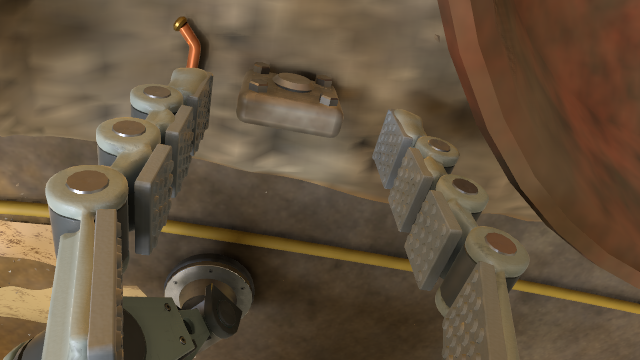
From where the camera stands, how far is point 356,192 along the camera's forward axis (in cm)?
23.8

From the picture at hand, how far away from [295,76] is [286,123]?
0.087 ft

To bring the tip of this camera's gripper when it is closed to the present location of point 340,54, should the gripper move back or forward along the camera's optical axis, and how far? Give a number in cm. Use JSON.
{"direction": "forward", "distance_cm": 4.3}

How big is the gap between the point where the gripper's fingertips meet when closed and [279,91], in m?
0.03

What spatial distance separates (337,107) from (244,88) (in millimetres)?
37

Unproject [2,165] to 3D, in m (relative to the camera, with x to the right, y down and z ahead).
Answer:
(-0.283, -0.013, 0.375)

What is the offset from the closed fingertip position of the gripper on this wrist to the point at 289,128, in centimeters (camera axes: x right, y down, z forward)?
(-0.4, -0.5, 1.6)

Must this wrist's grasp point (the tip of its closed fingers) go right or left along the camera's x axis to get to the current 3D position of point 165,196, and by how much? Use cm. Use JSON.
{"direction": "left", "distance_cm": 3.1}

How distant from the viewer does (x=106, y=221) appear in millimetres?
80

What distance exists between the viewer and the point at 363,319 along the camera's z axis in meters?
0.50

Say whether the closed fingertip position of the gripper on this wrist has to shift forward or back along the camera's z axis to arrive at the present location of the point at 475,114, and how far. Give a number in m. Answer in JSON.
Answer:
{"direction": "back", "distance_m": 0.037}

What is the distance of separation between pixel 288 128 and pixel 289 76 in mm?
26

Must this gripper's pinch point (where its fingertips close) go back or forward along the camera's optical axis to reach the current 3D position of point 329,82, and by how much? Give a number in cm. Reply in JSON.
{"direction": "forward", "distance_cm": 3.9}

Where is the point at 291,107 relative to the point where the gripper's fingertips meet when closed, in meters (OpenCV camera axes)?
(-0.003, -0.013, 0.012)

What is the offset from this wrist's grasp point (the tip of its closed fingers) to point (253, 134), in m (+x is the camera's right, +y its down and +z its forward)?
(-0.026, -0.008, 0.061)

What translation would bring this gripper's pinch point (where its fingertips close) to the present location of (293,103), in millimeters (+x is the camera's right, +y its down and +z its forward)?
(-3, -14, 12)

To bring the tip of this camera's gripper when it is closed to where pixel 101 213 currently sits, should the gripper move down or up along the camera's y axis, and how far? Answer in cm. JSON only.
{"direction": "down", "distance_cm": 2.1}

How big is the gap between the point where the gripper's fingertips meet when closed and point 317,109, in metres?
0.02

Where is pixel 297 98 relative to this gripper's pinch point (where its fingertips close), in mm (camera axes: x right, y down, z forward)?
(-1, -17, 16)

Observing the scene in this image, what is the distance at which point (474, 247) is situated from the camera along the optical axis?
0.10 meters
